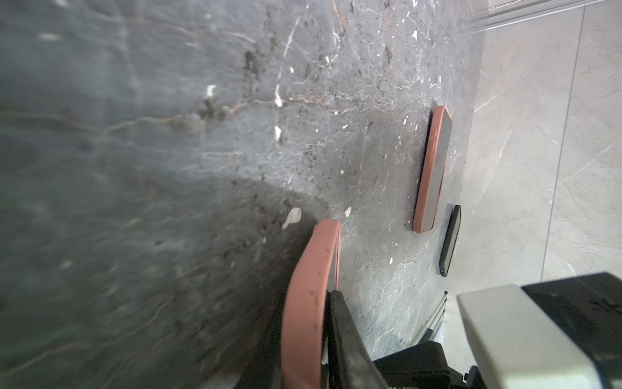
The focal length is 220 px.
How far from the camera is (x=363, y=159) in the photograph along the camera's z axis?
15.4cm

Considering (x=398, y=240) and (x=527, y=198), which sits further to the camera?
(x=527, y=198)

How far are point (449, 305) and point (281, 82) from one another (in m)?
0.759

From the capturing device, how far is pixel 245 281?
0.090 meters

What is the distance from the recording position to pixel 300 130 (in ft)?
0.338

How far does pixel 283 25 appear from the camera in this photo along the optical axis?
0.089 metres

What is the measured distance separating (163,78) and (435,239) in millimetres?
450

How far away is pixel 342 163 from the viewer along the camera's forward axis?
134 mm

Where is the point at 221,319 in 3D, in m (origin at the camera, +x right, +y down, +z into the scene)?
(-0.034, 0.048, 0.083)

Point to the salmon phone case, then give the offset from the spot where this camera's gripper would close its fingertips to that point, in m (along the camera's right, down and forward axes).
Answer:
(305, 303), offset (-0.001, -0.016, -0.026)

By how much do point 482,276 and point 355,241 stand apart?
63.2cm

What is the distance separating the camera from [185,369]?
0.075 meters

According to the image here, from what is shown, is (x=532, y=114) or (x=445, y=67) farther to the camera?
(x=532, y=114)

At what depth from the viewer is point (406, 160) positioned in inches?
8.68

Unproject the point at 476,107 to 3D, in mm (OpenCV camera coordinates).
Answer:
(479, -208, 630)

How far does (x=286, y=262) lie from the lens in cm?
10.7

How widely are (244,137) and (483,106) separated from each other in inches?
30.31

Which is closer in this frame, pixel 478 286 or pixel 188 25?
pixel 188 25

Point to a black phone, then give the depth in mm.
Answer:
(451,241), 482 mm
